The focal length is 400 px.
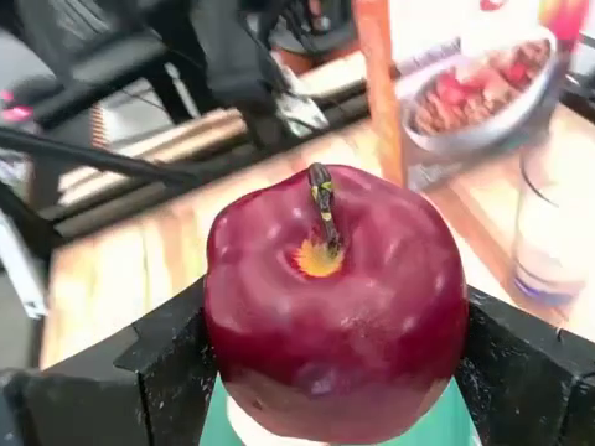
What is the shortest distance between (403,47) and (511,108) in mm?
169

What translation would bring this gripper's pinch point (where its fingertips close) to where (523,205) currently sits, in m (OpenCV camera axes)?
(0.164, -0.033, 0.198)

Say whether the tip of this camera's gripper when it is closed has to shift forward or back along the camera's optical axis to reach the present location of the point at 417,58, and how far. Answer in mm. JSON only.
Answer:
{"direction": "forward", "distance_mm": 251}

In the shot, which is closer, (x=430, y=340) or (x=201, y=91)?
(x=430, y=340)

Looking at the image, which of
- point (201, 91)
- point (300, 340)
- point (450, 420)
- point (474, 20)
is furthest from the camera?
point (201, 91)

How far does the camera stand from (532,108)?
444mm

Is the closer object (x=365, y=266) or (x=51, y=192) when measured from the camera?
(x=365, y=266)

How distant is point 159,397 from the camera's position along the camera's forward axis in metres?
0.066

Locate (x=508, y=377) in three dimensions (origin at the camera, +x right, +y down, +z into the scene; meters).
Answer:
(0.040, 0.029, 0.075)

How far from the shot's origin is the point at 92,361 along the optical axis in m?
0.060

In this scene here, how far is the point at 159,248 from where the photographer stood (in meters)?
0.547

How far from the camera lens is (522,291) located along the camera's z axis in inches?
15.02

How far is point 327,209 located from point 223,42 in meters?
0.461

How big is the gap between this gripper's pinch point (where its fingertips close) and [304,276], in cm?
2.9

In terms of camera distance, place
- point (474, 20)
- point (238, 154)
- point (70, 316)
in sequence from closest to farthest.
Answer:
1. point (474, 20)
2. point (70, 316)
3. point (238, 154)

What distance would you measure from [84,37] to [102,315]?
0.702m

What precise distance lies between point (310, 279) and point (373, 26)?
1.045 feet

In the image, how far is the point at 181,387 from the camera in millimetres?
76

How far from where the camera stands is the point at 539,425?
2.66 inches

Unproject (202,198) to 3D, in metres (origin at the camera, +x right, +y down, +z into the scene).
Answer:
(-0.140, -0.035, 0.591)

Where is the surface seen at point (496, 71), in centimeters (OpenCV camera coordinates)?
(19.7, -15.0, 39.5)

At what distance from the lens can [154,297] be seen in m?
0.492

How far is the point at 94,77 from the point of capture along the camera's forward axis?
824mm

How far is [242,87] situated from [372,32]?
20.8cm

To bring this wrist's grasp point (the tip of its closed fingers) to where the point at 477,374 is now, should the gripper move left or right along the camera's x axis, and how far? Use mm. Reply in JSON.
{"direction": "right", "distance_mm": 28}

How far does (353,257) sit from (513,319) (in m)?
0.034

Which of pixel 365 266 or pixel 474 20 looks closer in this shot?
pixel 365 266
